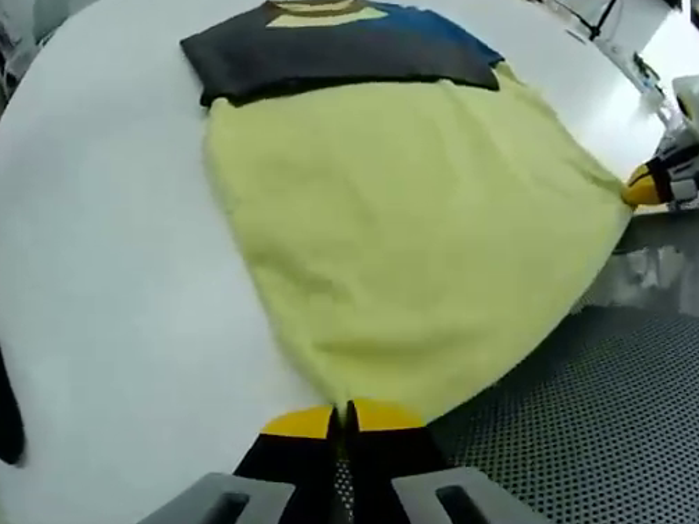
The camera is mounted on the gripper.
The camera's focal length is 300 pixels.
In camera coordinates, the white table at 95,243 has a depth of 132 mm.
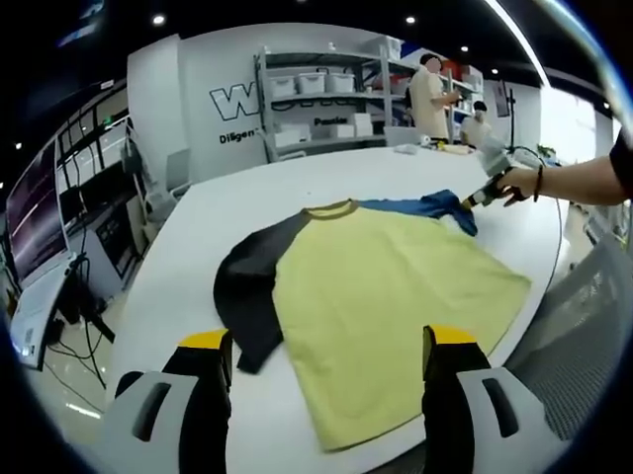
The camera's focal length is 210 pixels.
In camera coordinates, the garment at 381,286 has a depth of 271 mm.
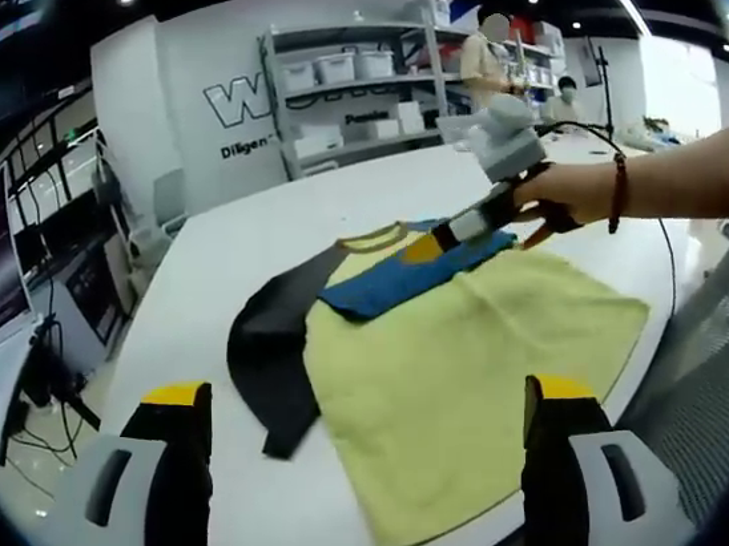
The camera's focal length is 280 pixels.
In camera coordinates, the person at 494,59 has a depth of 1282 mm.
